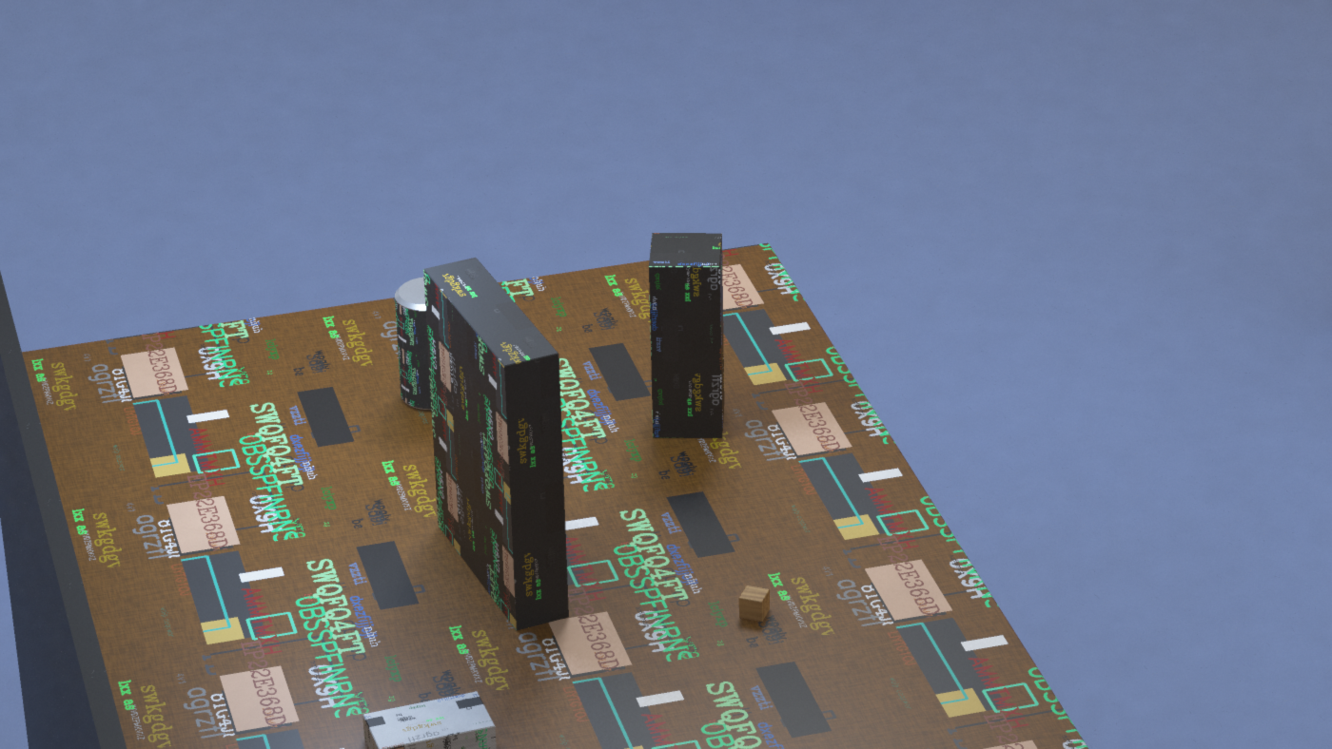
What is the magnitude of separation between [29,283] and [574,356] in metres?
1.83

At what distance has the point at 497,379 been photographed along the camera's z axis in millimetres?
3468

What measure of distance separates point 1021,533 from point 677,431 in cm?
124.3

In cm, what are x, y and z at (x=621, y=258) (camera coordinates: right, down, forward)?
(-6.4, -16.9, 568.4)

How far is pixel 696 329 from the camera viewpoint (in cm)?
380.8

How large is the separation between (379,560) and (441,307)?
0.891 ft

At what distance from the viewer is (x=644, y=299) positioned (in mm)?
4118

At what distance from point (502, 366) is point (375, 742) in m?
0.35

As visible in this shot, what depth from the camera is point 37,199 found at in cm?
588.1

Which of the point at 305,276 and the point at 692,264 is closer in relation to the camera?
the point at 692,264

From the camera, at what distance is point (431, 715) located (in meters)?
3.42

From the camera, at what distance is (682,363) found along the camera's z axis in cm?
382.8

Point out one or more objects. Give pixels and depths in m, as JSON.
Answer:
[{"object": "box", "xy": [498, 442], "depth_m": 3.506}]

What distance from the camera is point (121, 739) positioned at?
313.8 centimetres

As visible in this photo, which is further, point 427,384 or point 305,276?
point 305,276

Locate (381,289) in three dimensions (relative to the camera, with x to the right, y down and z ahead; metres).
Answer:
(-0.408, -0.122, 5.616)

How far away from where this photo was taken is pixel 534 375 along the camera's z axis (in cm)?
345.8
